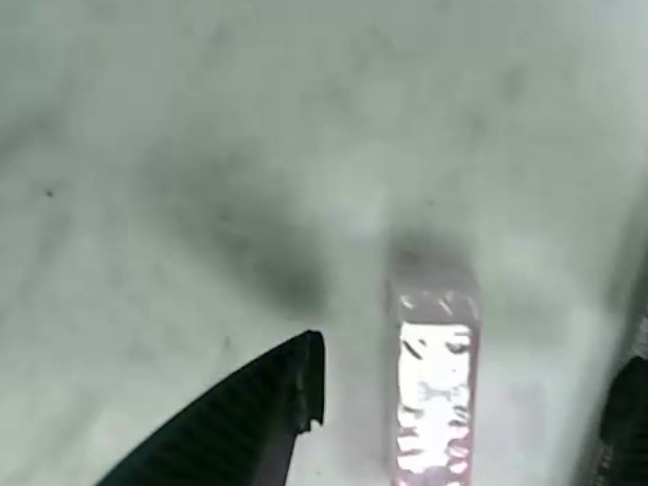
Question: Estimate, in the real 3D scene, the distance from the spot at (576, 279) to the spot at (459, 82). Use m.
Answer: 0.048

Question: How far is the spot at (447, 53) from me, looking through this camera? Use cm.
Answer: 11.6

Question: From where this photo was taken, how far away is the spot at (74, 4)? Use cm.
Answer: 11.5

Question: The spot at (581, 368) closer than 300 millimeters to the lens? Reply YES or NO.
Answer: YES

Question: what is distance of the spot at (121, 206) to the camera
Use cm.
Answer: 12.7

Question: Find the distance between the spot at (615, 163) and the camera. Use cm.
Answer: 12.2

